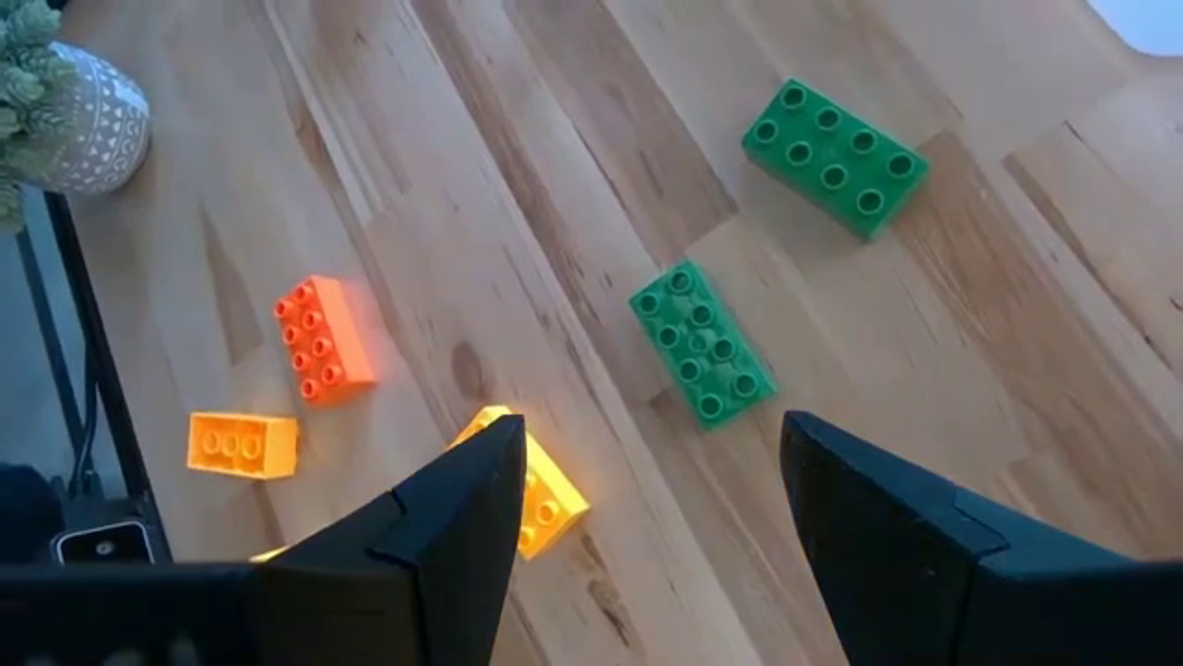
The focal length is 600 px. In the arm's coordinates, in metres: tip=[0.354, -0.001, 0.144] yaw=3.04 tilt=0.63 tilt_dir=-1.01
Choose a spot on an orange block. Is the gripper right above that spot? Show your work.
Orange block: at (329, 363)
Going straight down, the gripper lands at: (780, 420)
Gap right in the image: about -0.226 m
Gap up in the image: about 0.027 m
Image right, in the arm's axes = (cos(yaw), sin(yaw)) = (cos(3.04), sin(3.04)) = (-0.995, 0.101)
Image up, in the arm's axes = (-sin(yaw), cos(yaw)) = (-0.101, -0.995)
Move = gap right * image right + gap up * image up = -0.226 * (-0.995, 0.101) + 0.027 * (-0.101, -0.995) = (0.222, -0.050) m
Goal = tip + move = (0.354, -0.001) + (0.222, -0.050) = (0.576, -0.051) m
Length of the move = sqrt(0.222^2 + (-0.050)^2) = 0.228 m
Lined up (within 0.02 m)? 0.228 >= 0.02, so no
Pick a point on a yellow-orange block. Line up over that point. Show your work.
Yellow-orange block: at (551, 502)
Going straight down, the gripper lands at: (780, 420)
Gap right in the image: about -0.095 m
Gap up in the image: about -0.036 m
Image right, in the arm's axes = (cos(yaw), sin(yaw)) = (cos(3.04), sin(3.04)) = (-0.995, 0.101)
Image up, in the arm's axes = (-sin(yaw), cos(yaw)) = (-0.101, -0.995)
Move = gap right * image right + gap up * image up = -0.095 * (-0.995, 0.101) + (-0.036) * (-0.101, -0.995) = (0.098, 0.026) m
Goal = tip + move = (0.354, -0.001) + (0.098, 0.026) = (0.452, 0.025) m
Length of the move = sqrt(0.098^2 + 0.026^2) = 0.101 m
Lined up already (within 0.02 m)? 0.101 >= 0.02, so no
